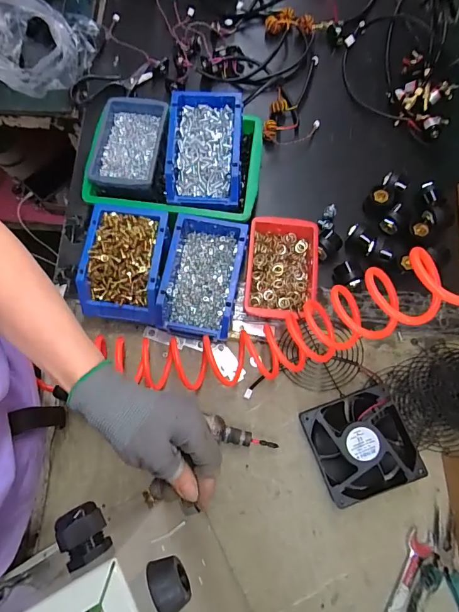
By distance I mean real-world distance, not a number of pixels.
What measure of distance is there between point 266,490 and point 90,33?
0.813 meters

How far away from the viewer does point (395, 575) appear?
0.472 m

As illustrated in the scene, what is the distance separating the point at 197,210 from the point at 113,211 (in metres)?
0.118

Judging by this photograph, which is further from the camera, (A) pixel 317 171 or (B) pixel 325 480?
(A) pixel 317 171

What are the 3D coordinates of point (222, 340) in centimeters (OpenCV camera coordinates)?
(-1.1, 5.1, 54.5)

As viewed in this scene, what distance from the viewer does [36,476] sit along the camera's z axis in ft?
1.382

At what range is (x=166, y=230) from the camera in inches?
20.65

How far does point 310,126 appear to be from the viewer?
64.8 centimetres

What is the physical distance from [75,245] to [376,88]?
58.4 centimetres

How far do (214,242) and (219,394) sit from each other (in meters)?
0.218

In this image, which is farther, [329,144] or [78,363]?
[329,144]

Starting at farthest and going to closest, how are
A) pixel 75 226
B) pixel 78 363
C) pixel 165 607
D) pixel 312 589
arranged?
pixel 75 226 > pixel 312 589 > pixel 78 363 > pixel 165 607

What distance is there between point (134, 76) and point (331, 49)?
1.200 feet

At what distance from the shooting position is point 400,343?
55.5 centimetres

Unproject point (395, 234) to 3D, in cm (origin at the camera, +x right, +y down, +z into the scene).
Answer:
(25.4, -11.0, 57.3)

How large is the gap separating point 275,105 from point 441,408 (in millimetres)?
537

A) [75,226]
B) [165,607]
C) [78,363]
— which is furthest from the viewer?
[75,226]

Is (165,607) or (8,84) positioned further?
(8,84)

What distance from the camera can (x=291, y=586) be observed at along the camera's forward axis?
0.471 meters

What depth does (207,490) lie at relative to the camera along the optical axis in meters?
0.313

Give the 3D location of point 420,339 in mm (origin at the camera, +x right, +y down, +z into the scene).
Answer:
(281, 50, 552)

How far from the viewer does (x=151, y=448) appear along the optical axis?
0.295 metres

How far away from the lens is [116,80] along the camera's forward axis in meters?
0.652
